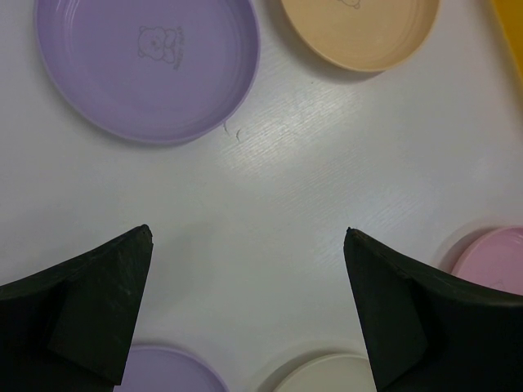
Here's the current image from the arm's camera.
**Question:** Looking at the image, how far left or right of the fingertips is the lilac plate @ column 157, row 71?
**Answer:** That's 9.7 centimeters to the left.

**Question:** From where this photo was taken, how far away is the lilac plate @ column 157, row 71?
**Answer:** About 31.4 centimeters.

